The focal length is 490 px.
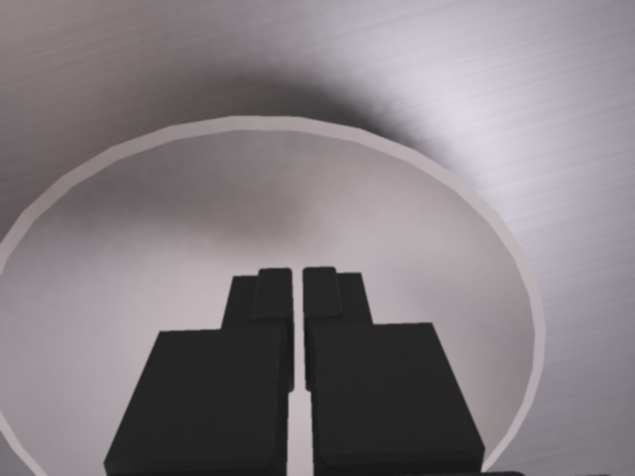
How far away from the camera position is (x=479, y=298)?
5.78 inches

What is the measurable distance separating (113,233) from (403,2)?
0.324 feet

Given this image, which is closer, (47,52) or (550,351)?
(47,52)

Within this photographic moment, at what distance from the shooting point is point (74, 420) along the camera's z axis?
15.7 cm

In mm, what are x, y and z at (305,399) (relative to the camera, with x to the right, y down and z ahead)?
(-5, 59, 182)

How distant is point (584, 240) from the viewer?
0.533 ft

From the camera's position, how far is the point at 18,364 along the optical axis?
0.458ft

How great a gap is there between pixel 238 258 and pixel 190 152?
4.5cm

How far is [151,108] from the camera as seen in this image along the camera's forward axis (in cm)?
13.5

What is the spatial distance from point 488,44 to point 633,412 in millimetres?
162

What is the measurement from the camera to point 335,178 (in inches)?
5.21

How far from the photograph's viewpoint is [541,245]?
162mm

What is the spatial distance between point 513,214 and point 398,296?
0.04 meters

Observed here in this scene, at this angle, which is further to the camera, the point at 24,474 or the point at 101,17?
the point at 24,474

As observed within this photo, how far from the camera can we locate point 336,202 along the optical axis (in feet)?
0.47

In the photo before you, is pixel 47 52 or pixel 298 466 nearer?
pixel 47 52

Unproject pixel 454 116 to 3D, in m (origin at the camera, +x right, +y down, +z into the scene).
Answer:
(0.039, -0.035, 0.141)

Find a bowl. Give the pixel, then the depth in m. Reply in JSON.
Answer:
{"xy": [242, 215], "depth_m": 0.147}
